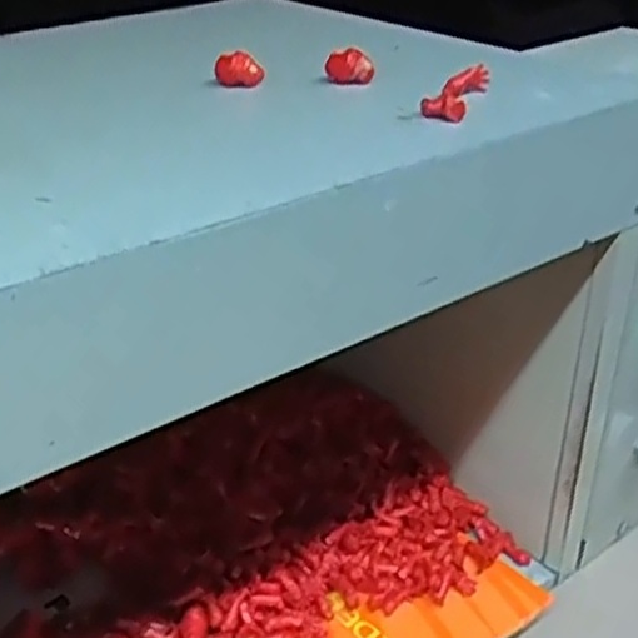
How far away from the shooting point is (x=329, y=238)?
299 millimetres

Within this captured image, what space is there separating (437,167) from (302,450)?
0.287 meters

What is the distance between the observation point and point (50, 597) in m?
0.487

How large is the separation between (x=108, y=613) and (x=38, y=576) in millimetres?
53

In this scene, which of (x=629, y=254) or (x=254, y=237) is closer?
(x=254, y=237)

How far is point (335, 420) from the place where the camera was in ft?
1.890

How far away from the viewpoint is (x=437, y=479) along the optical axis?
1.798 feet

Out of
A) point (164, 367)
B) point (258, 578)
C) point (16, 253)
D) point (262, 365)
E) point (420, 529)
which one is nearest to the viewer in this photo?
point (16, 253)

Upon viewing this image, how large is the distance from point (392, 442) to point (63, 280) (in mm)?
359

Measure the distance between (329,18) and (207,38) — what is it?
0.253 feet

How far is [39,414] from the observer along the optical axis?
245 mm

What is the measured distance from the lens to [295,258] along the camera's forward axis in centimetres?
29.3

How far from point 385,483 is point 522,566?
9.0 centimetres

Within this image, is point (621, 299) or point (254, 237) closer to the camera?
point (254, 237)

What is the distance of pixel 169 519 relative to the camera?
1.664 feet

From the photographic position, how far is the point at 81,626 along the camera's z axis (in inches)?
17.81

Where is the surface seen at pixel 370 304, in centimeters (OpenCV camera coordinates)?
(1.9, -0.5, 32.6)

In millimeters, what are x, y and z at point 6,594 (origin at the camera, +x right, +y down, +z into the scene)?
(-169, 149, 477)

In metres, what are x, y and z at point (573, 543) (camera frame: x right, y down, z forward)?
(0.147, 0.130, 0.526)

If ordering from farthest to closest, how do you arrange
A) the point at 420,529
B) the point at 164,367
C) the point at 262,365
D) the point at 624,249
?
the point at 420,529
the point at 624,249
the point at 262,365
the point at 164,367

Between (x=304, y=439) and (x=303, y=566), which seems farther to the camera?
(x=304, y=439)

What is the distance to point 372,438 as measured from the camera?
56.1 cm

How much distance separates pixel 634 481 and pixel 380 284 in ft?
1.018
